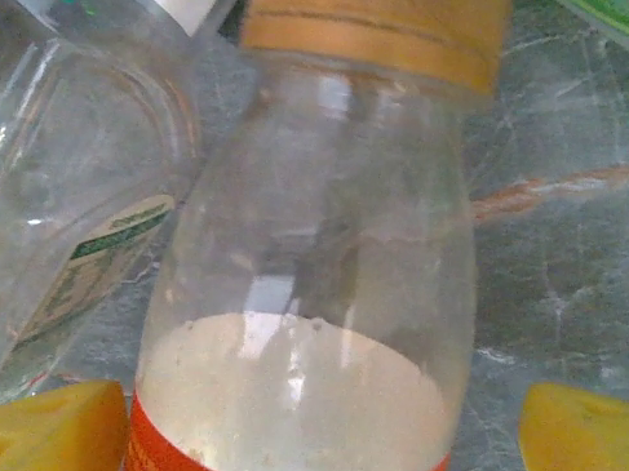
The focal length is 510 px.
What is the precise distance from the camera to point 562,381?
0.11 metres

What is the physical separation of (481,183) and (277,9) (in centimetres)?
5.7

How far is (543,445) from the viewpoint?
3.35 inches

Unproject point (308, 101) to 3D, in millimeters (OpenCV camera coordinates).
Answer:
(-1, -20, 75)

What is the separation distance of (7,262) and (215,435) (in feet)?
0.15

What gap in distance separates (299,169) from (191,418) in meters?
0.04

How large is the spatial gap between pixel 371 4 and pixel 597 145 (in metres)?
0.06

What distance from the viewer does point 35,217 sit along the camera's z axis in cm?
8.3

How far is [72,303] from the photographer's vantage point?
10.4 cm

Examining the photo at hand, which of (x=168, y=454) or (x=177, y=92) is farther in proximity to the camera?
(x=177, y=92)

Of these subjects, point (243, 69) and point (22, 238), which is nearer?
point (22, 238)

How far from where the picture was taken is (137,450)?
0.251ft

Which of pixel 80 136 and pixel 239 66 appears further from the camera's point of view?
pixel 239 66

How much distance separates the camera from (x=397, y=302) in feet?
0.24

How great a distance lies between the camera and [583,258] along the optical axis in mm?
103

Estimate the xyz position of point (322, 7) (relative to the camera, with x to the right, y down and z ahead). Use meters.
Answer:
(0.001, -0.031, 0.067)

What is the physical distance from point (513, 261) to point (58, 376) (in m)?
0.13

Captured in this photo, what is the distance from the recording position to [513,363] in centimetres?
11.3

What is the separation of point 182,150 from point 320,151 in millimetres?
42

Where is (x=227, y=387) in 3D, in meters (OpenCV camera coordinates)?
(-0.012, 0.021, 0.069)

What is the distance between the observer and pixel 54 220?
0.277 feet
